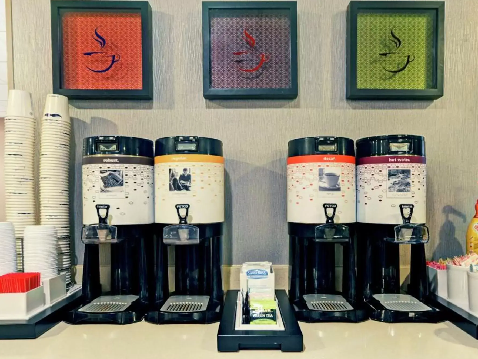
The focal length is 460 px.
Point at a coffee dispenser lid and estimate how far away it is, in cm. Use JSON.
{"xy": [390, 145], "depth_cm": 150.0}
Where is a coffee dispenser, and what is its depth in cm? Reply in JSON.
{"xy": [118, 229], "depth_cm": 149.3}
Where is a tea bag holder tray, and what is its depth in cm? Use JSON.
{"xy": [258, 331], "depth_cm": 124.6}
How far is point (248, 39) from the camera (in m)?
1.732
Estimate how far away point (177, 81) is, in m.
1.766
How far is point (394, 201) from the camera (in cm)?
149.6
